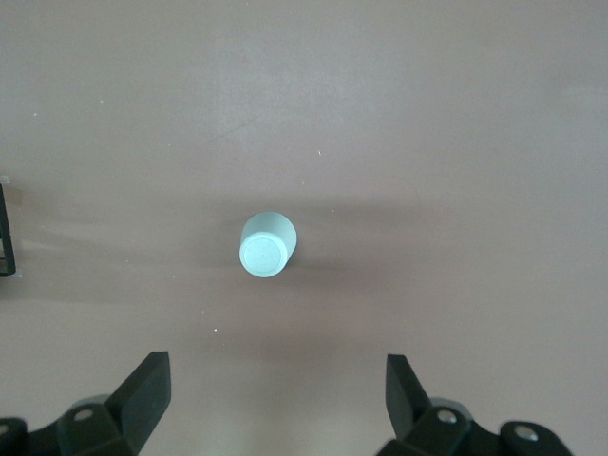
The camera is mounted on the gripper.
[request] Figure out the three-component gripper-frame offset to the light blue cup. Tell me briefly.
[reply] Move the gripper 3.0 cm to the left, 1.9 cm up and 27.0 cm forward.
